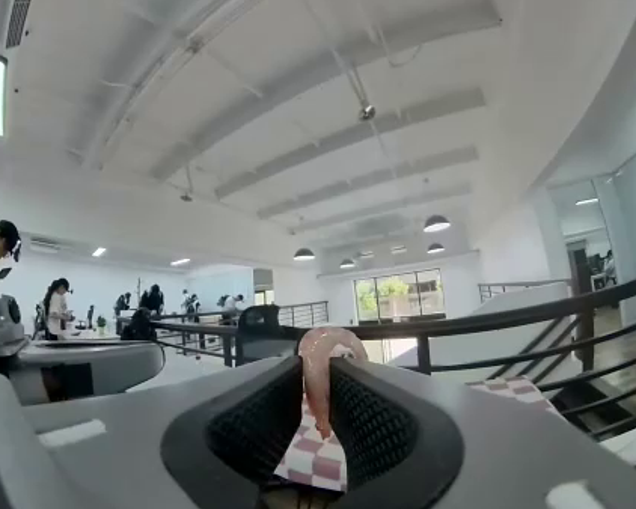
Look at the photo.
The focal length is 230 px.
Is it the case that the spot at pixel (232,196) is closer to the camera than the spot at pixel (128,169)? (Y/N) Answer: N.
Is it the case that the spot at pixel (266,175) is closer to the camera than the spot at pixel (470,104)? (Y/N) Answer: N.
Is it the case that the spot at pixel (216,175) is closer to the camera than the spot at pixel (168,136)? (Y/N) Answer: N.
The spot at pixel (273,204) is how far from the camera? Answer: ~5.63 metres.
